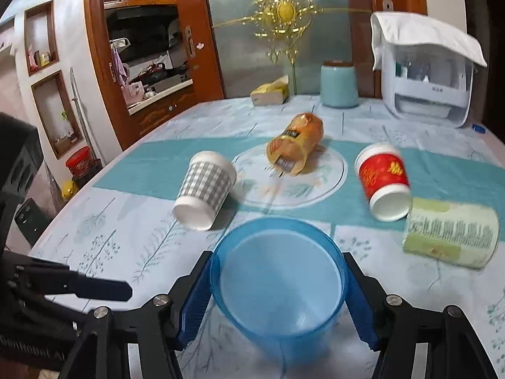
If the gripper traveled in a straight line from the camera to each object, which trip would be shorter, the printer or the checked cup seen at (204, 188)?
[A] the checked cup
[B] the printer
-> A
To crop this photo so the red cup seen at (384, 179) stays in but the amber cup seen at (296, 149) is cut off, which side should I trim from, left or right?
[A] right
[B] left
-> B
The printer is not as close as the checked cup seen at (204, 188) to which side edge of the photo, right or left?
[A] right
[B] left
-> B
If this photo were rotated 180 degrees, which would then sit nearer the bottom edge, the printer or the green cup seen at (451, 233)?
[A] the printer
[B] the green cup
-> A
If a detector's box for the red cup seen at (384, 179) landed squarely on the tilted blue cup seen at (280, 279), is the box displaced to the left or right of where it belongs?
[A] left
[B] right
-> A
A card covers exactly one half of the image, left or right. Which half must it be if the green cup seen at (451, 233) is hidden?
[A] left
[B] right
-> B
